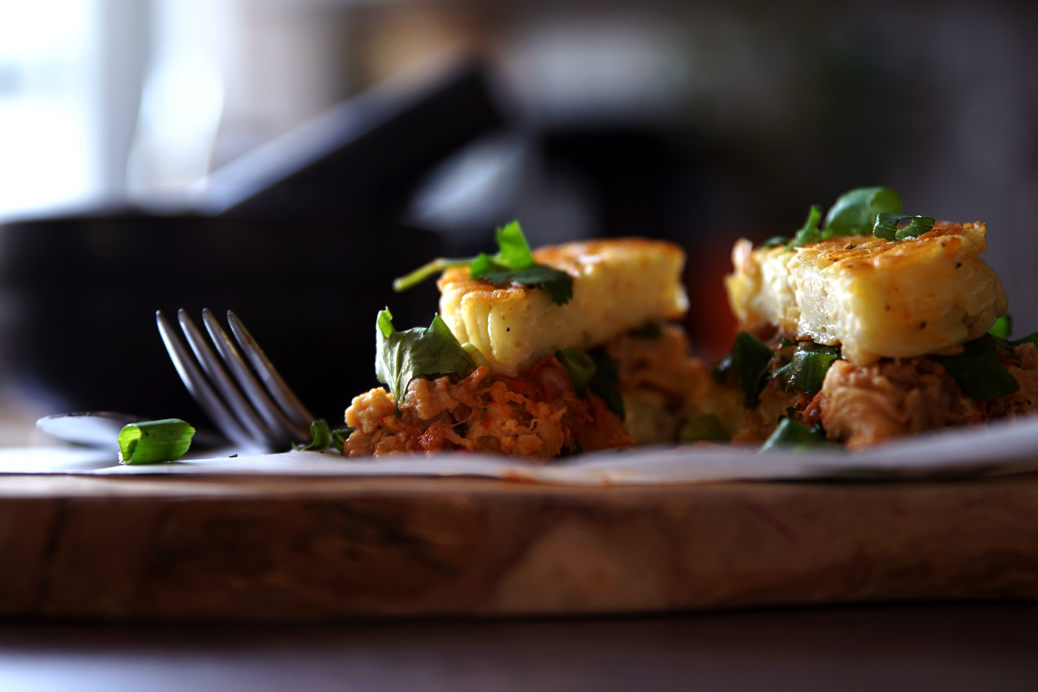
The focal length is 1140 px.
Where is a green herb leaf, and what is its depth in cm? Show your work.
Location: (416, 354)
Opposite edges: (376, 356), (466, 352)
Apparent size = √((466 − 376)² + (356 − 352)²) = 90 px
Actual size ≈ 2.2 cm
Distance from the camera = focal length × actual size ÷ apparent size = 1140 × 2.2 ÷ 90 = 27.9 cm
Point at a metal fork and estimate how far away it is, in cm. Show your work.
Location: (241, 393)
Opposite edges: (160, 312), (294, 441)
Apparent size = √((294 − 160)² + (441 − 312)²) = 186 px
Actual size ≈ 4.8 cm
Distance from the camera = focal length × actual size ÷ apparent size = 1140 × 4.8 ÷ 186 = 29.4 cm
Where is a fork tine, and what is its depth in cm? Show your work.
Location: (199, 384)
Opposite edges: (157, 312), (241, 445)
Apparent size = √((241 − 157)² + (445 − 312)²) = 157 px
Actual size ≈ 4.1 cm
Distance from the camera = focal length × actual size ÷ apparent size = 1140 × 4.1 ÷ 157 = 29.8 cm
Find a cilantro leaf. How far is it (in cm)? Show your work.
Location: (502, 267)
Opposite edges: (397, 277), (572, 277)
Apparent size = 572 − 397 = 175 px
Actual size ≈ 4.5 cm
Distance from the camera = focal length × actual size ÷ apparent size = 1140 × 4.5 ÷ 175 = 29.3 cm
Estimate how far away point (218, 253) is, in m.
0.367
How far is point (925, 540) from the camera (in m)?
0.224
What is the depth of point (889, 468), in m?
0.225
